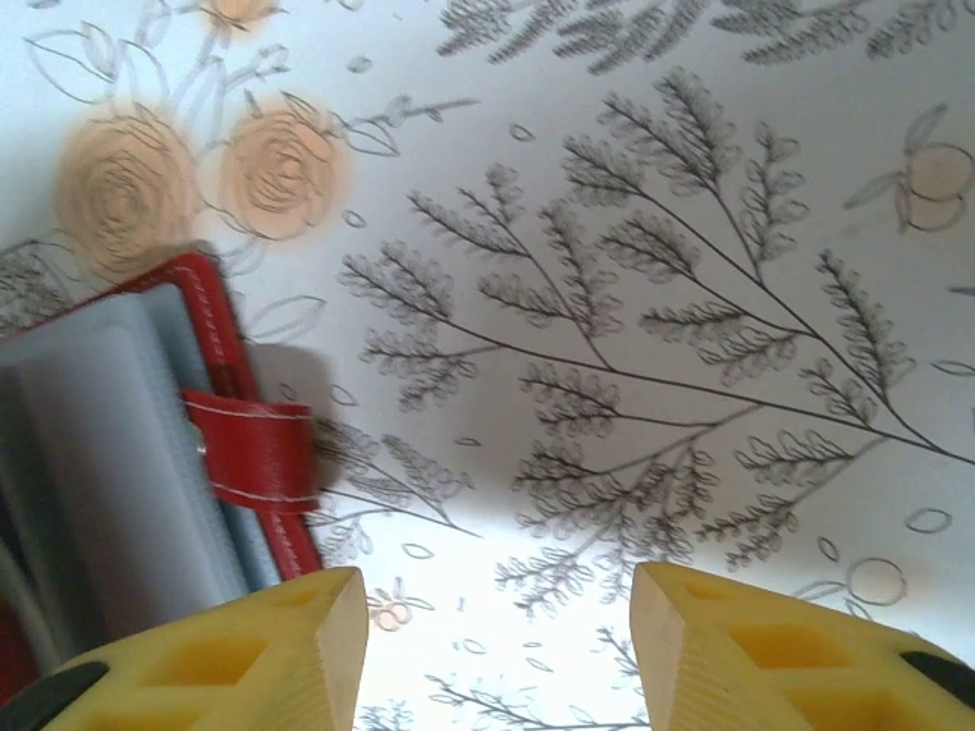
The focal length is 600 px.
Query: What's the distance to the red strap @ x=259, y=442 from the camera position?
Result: That's 117 millimetres.
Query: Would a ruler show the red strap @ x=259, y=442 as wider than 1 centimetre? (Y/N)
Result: Y
